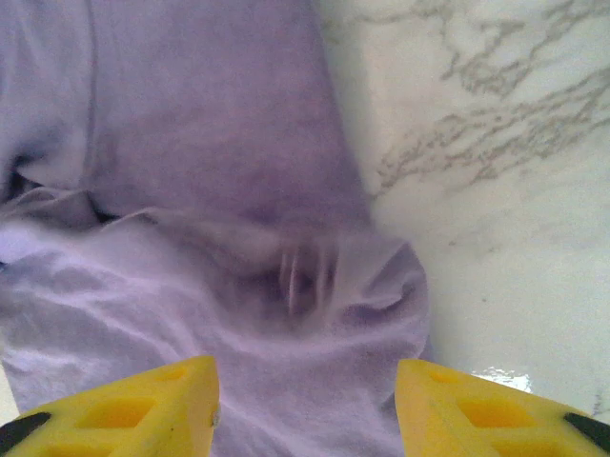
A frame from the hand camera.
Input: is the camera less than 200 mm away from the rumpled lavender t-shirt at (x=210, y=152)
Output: yep
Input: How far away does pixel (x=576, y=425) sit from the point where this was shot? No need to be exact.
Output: 60 mm
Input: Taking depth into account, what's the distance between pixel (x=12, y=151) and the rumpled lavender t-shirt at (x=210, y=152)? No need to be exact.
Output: 114 mm
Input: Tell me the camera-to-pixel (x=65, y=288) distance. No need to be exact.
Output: 194 mm
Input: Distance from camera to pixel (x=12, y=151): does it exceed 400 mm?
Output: nope
